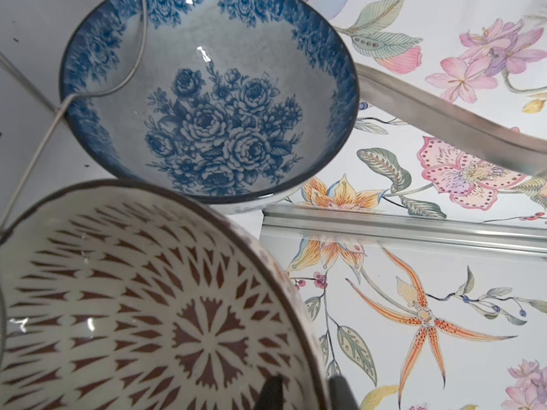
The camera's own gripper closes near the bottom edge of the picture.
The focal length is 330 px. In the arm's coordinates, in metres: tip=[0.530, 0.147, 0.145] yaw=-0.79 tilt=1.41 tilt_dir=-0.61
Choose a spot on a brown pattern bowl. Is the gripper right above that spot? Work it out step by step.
Brown pattern bowl: at (130, 344)
Where the gripper would land: (24, 354)
Gap right in the picture ≈ 0.019 m
Gap up in the picture ≈ -0.008 m, after correcting for the viewing angle (in raw pixels, the point is above the landing spot)
Picture right, in the arm's axes = (cos(yaw), sin(yaw)) = (cos(-0.79), sin(-0.79)) = (0.704, -0.710)
Picture up, in the arm's axes = (-sin(yaw), cos(yaw)) = (0.710, 0.704)
Move = gap right * picture right + gap up * picture up = 0.019 * (0.704, -0.710) + (-0.008) * (0.710, 0.704) = (0.008, -0.019) m
Goal = tip + move = (0.530, 0.147) + (0.008, -0.019) = (0.538, 0.128) m
Distance to move = sqrt(0.008^2 + (-0.019)^2) = 0.021 m
Lined up (within 0.02 m)? 0.021 >= 0.02, so no
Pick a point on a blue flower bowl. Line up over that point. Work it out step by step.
Blue flower bowl: at (212, 86)
Where the gripper would land: (24, 354)
Gap right in the picture ≈ 0.106 m
Gap up in the picture ≈ 0.084 m
Picture right, in the arm's axes = (cos(yaw), sin(yaw)) = (cos(-0.79), sin(-0.79)) = (0.704, -0.710)
Picture up, in the arm's axes = (-sin(yaw), cos(yaw)) = (0.710, 0.704)
Move = gap right * picture right + gap up * picture up = 0.106 * (0.704, -0.710) + 0.084 * (0.710, 0.704) = (0.134, -0.016) m
Goal = tip + move = (0.530, 0.147) + (0.134, -0.016) = (0.664, 0.131) m
Distance to move = sqrt(0.134^2 + (-0.016)^2) = 0.135 m
Lined up to begin with (within 0.02 m)? 0.135 >= 0.02, so no
